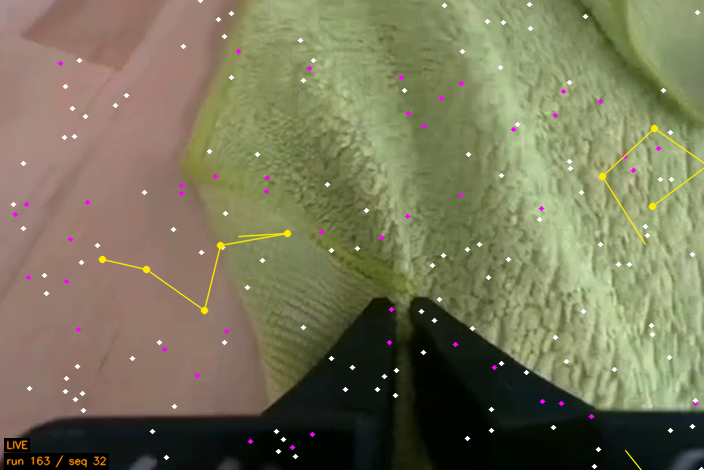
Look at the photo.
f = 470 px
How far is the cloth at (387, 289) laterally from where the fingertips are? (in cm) 0.3 left
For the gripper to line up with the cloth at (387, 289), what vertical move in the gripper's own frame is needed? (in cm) 0.6 up
